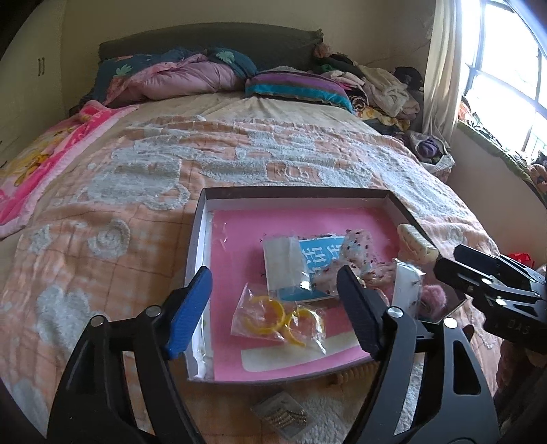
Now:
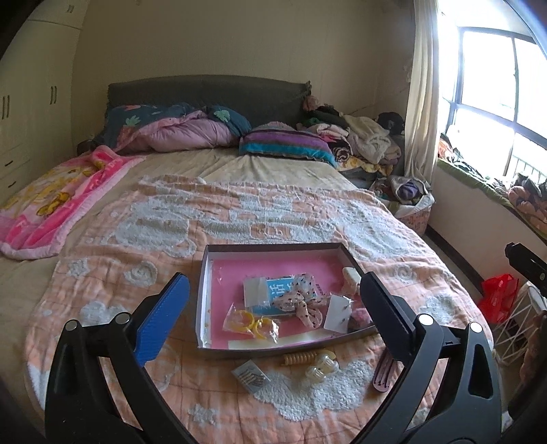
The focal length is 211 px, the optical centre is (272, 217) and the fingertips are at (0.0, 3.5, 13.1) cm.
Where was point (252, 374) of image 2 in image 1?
[288, 412]
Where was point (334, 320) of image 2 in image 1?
[402, 305]
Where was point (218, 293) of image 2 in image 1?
[221, 265]
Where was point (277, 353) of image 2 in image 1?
[326, 371]
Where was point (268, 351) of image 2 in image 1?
[317, 374]
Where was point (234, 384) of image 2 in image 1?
[257, 425]
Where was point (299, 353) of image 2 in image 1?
[359, 367]
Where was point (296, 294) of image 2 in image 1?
[348, 265]
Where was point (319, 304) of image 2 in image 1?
[381, 280]
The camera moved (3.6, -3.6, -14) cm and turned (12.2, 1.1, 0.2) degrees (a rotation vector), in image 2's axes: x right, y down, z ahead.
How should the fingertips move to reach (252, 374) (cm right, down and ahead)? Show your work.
In image 1: (288, 412)
Lens distortion: too large to triangulate
Depth by eye ≈ 20.9 cm
Right of the camera ≈ -2.5 cm
Down from the camera ≈ 19.6 cm
Offset = (right, down, depth) - fingertips = (-2.5, 19.6, 20.9) - (0.0, 3.5, 13.1) = (-2.5, 16.1, 7.8) cm
Would closing now pinch that exact spot? no
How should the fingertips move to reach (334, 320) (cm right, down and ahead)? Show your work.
In image 1: (402, 305)
Lens distortion: too large to triangulate
Depth by eye ≈ 29.9 cm
Right of the camera ≈ 9.9 cm
Down from the camera ≈ 16.6 cm
Offset = (right, down, depth) - fingertips = (9.9, 16.6, 29.9) - (0.0, 3.5, 13.1) = (9.9, 13.1, 16.8) cm
Would closing now pinch that exact spot? no
